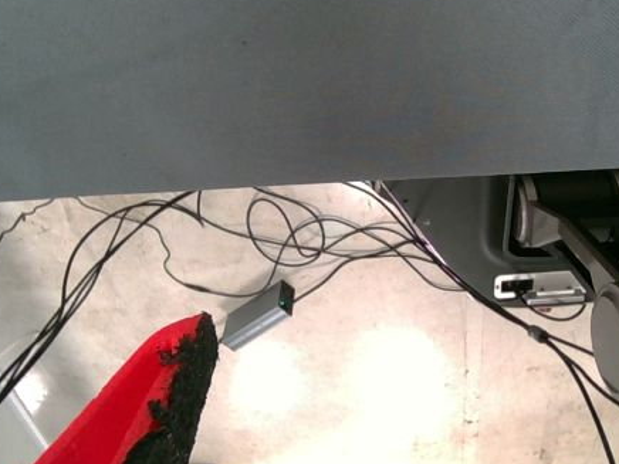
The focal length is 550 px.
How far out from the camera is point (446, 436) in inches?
72.92

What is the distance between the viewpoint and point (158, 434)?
7.6 centimetres

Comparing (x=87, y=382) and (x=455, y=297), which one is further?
(x=87, y=382)

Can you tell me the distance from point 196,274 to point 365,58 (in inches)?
51.83

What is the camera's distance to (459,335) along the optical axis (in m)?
1.55

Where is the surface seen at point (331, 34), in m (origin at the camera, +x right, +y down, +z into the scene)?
(0.008, -0.072, 0.199)

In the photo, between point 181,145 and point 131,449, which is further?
point 181,145

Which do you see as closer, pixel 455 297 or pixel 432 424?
pixel 455 297

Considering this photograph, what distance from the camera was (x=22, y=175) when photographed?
24.4 centimetres

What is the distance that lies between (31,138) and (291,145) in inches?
4.07

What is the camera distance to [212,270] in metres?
1.46

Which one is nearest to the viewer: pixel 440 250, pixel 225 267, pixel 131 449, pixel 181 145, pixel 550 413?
pixel 131 449

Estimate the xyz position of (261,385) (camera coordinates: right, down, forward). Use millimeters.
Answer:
(-141, 467, 1731)

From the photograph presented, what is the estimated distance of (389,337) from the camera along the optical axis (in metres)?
1.57

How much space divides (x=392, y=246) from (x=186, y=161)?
1.17 m

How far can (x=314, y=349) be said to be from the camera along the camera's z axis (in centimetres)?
161.9

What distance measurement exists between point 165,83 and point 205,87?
0.049 feet

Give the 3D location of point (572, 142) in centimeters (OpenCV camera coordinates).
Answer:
(10.9, -3.7, 21.8)

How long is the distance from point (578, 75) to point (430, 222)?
749mm

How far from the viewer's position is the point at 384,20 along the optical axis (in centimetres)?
19.4

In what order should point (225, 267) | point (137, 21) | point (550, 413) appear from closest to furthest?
point (137, 21) < point (225, 267) < point (550, 413)

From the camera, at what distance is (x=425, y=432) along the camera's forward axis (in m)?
1.84

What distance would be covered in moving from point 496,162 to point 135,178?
0.15 m
